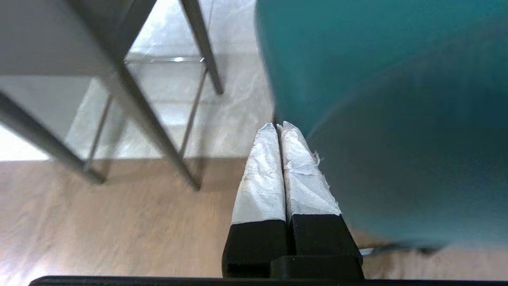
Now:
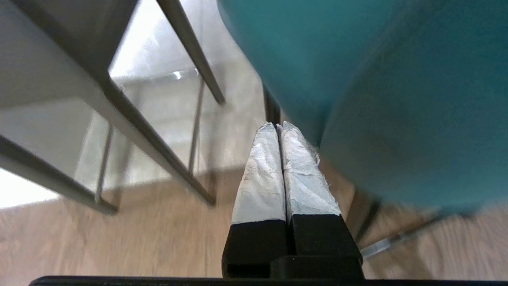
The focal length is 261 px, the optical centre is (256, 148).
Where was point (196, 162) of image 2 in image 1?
[187, 147]
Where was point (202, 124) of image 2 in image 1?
[199, 111]
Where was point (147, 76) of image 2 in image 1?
[151, 54]
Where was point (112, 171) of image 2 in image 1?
[105, 141]
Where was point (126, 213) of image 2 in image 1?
[112, 184]
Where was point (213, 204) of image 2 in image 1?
[198, 189]
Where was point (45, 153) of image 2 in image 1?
[40, 114]
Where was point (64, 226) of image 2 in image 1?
[49, 188]
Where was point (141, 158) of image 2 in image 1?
[134, 134]
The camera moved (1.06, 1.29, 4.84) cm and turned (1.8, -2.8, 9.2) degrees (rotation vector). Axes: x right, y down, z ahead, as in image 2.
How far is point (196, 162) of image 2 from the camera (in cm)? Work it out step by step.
Same point in image 1: (187, 147)
Lens distortion: small
Without the rotation = (187, 147) rotated by (-1.8, 2.8, -9.2) degrees = (202, 165)
Parallax in x = 202 - 196 = 6 px, too small to triangulate
Depth: about 95.1 cm
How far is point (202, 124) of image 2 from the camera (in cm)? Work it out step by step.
Same point in image 1: (199, 111)
Lens distortion: small
Without the rotation = (199, 111) rotated by (-1.8, 2.8, -9.2) degrees = (208, 128)
Parallax in x = 208 - 202 = 6 px, too small to triangulate
Depth: about 103.1 cm
